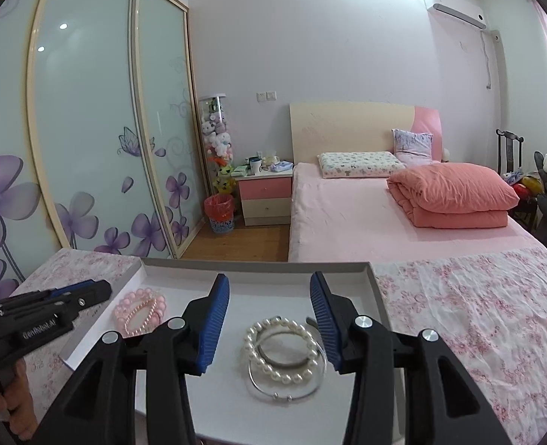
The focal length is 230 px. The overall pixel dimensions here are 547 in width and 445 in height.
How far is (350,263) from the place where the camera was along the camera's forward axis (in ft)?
0.87

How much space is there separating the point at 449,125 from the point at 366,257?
80.66 inches

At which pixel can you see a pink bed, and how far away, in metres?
(383, 224), 0.992 metres

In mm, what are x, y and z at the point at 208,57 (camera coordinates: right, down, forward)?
(-607, -1559, 1709)

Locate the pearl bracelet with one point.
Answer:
(283,347)

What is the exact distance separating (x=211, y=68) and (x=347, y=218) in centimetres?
183.7

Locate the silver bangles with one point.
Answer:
(288,390)

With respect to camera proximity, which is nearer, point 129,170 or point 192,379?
point 192,379

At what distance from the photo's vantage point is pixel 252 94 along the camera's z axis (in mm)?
1860

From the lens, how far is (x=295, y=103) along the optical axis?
1.82 meters

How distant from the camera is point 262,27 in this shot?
5.071 feet

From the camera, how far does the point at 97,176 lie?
3.014 feet

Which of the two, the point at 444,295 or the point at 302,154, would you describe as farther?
the point at 302,154

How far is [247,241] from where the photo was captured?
1828 mm

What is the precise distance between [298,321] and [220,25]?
2423 millimetres

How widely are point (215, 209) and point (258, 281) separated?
5.442 ft

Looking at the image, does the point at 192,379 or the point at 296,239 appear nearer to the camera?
the point at 192,379

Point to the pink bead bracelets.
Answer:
(140, 309)

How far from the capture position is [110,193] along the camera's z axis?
3.344ft

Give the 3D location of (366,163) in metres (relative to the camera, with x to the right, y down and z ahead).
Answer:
(0.695, -0.441, 1.588)

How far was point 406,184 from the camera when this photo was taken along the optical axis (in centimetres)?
105.1
